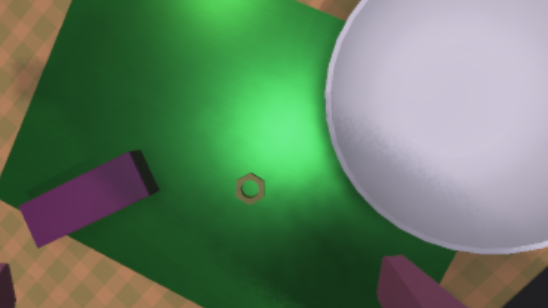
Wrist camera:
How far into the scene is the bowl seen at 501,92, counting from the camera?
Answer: Roughly 12.3 in.
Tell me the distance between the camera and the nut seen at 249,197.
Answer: Roughly 12.4 in.
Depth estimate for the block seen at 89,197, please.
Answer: Roughly 11.7 in.
